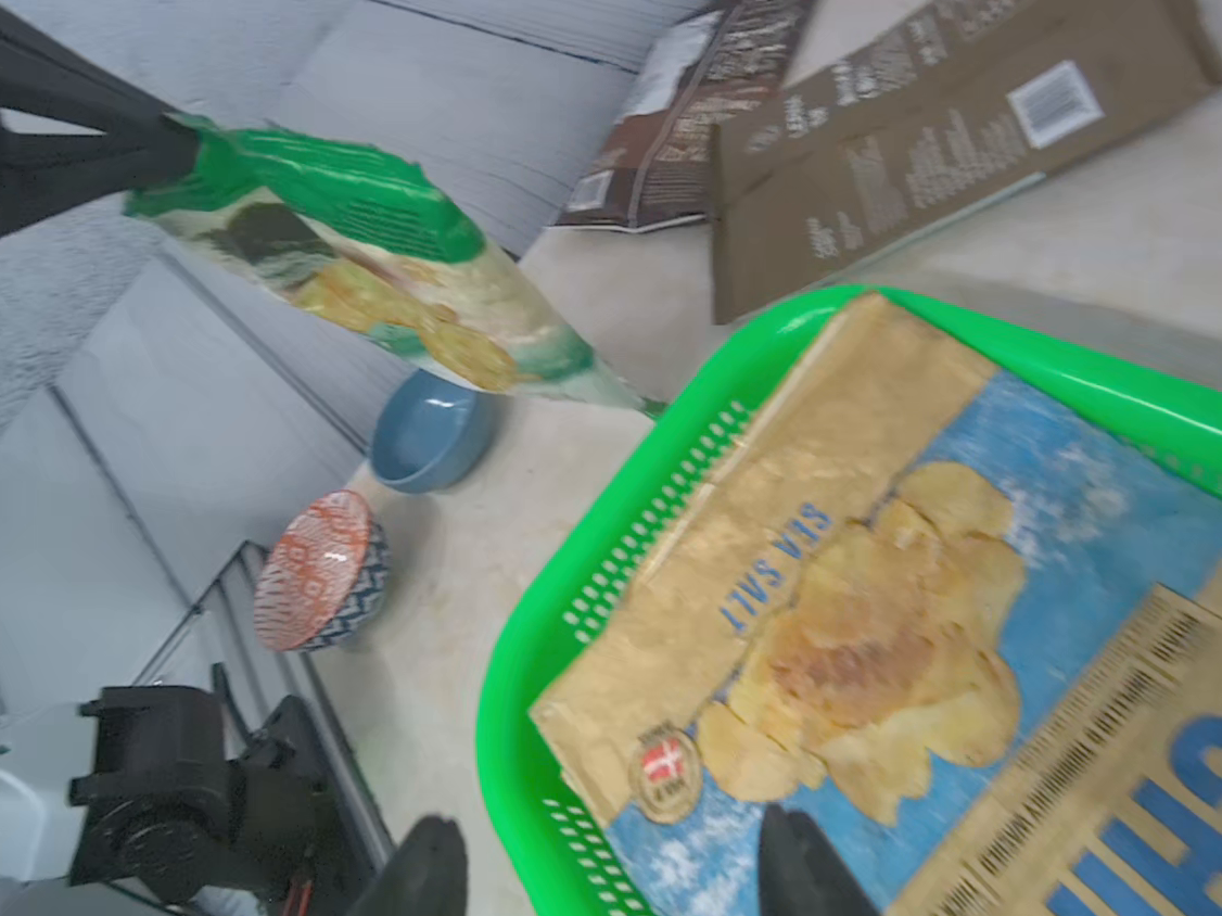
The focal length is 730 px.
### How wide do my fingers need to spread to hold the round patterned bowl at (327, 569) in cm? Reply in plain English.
The real-world width of the round patterned bowl at (327, 569) is close to 11.2 centimeters.

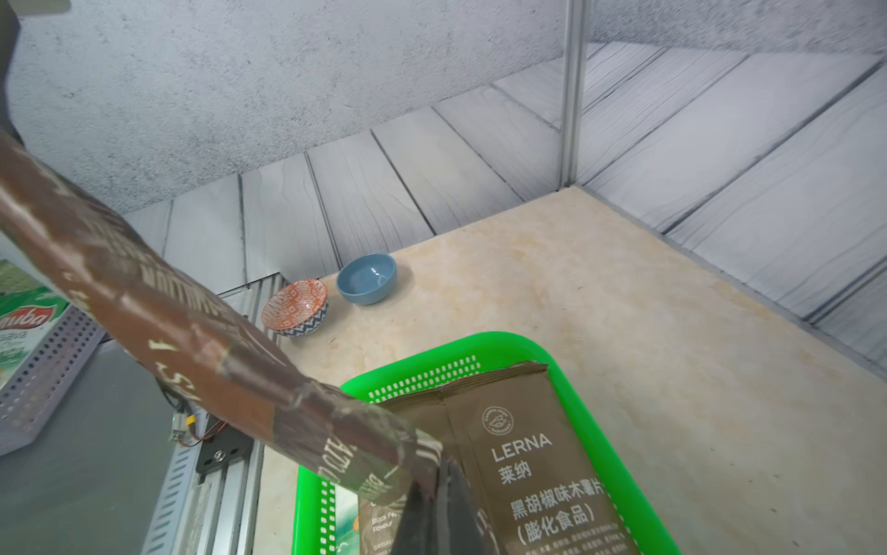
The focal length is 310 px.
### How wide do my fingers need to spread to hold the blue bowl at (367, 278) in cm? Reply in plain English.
The real-world width of the blue bowl at (367, 278) is close to 11.0 centimeters.

